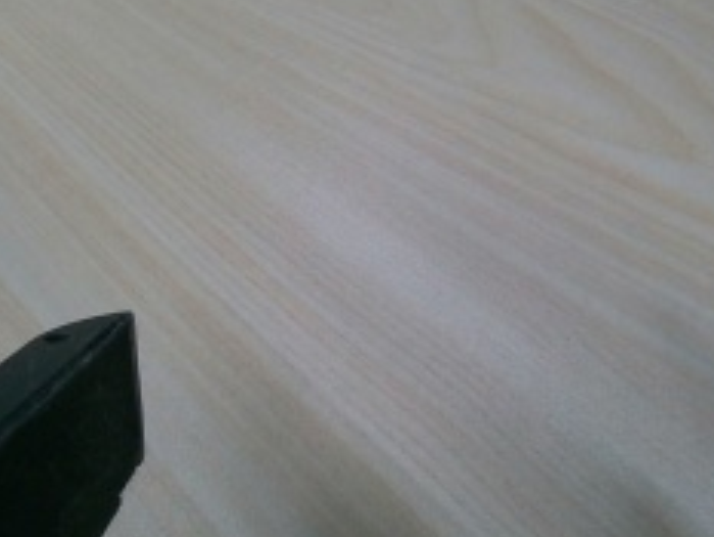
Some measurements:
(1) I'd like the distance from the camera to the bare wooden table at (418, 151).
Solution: I'd say 0.165 m.
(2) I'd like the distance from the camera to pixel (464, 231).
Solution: I'd say 0.150 m.
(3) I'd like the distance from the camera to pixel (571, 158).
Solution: I'd say 0.158 m.
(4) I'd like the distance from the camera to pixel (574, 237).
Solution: I'd say 0.146 m.
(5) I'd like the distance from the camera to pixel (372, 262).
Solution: I'd say 0.149 m.
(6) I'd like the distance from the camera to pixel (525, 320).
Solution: I'd say 0.137 m.
